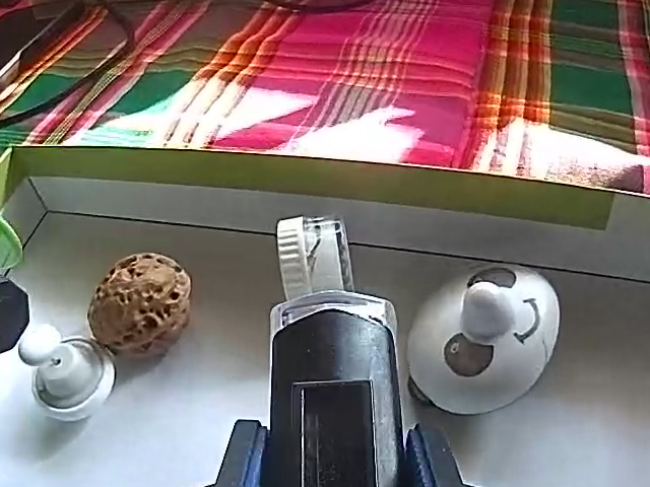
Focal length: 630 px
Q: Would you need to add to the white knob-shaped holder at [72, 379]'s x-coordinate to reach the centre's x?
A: Yes
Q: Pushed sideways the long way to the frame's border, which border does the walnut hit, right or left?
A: Right
